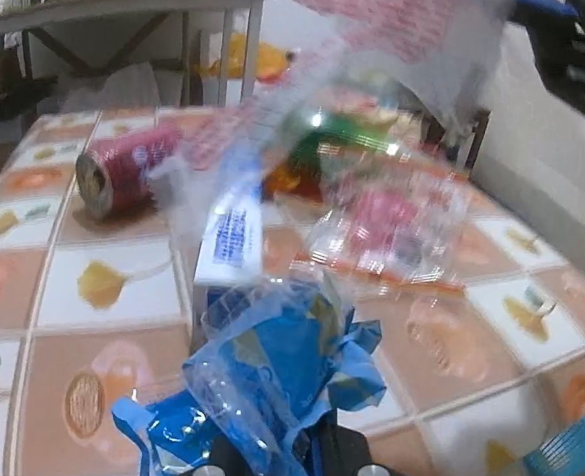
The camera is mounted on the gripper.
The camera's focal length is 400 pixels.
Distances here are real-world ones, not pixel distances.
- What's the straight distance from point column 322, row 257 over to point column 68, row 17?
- About 37.8 inches.
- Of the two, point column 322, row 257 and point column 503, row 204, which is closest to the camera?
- Point column 322, row 257.
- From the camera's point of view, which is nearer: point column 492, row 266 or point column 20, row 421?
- Point column 20, row 421.
